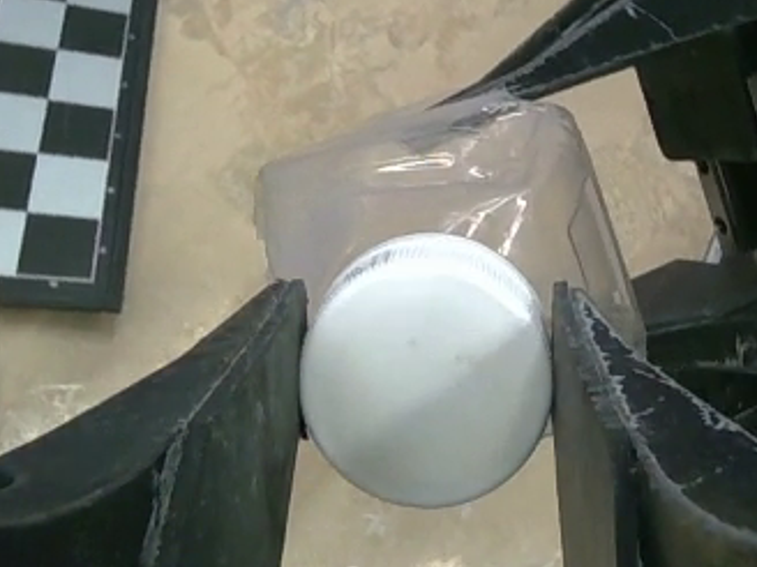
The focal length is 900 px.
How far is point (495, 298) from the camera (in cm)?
13.3
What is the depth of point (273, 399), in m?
0.119
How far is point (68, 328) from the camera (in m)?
0.453
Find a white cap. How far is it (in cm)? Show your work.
Pixel: (428, 376)
Edge pixels: (425, 233), (425, 505)
Size in the image = 505 − 233 = 272 px
Actual size ≈ 4.1 cm
Depth = focal length × actual size / size in the image = 900 × 4.1 / 272 = 13.6 cm
